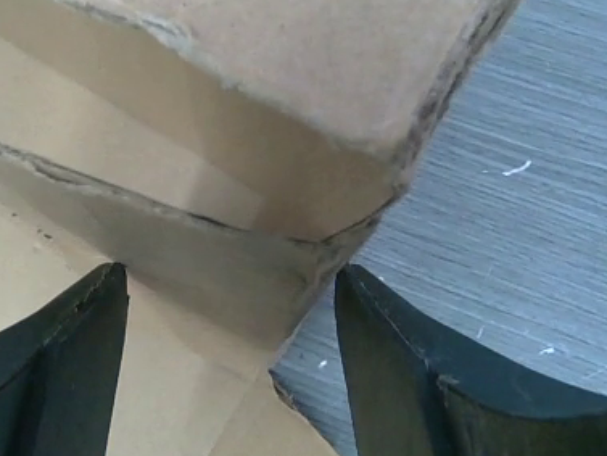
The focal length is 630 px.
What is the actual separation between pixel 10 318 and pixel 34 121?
3.39 inches

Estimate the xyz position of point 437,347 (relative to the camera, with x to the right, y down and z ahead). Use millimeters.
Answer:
(19, 17, 95)

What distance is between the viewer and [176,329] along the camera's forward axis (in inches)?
9.86

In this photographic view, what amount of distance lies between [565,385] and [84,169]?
22.5cm

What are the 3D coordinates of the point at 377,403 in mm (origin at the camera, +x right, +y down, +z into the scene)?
(12, 29, 110)

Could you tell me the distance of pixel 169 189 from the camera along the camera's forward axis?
26.4 cm

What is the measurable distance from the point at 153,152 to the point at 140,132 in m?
0.01

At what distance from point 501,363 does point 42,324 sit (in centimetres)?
7.0

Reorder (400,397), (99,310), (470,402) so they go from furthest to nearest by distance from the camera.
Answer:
(99,310) → (400,397) → (470,402)

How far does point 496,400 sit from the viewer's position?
2.82 inches

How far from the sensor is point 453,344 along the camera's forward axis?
0.10 metres

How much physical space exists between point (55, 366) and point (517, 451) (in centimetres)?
6.4

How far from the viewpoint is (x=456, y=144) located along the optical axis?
26.9cm

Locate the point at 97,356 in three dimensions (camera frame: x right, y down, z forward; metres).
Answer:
(-0.039, 0.024, 0.117)

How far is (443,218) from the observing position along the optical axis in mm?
265

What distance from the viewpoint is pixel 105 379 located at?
125 mm

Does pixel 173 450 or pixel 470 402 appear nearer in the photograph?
pixel 470 402

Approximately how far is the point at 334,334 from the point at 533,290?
8.0cm

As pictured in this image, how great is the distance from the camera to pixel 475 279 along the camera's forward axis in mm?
261

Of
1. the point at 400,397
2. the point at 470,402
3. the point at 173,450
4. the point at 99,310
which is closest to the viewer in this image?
the point at 470,402

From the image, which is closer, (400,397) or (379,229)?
(400,397)

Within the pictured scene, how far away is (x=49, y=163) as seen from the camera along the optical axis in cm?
25.8

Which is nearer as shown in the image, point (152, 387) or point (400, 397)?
point (400, 397)
